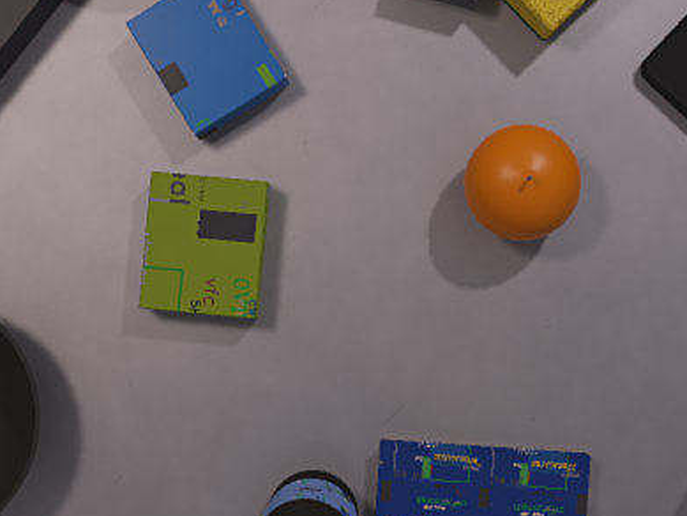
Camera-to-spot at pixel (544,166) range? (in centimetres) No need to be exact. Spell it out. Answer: seventy-eight centimetres
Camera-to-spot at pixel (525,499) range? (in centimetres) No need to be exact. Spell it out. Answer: eighty-three centimetres
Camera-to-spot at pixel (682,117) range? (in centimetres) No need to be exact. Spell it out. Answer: eighty-five centimetres
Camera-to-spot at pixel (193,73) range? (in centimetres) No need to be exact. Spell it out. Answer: eighty-two centimetres
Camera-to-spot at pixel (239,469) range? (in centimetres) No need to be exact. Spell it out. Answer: eighty-five centimetres
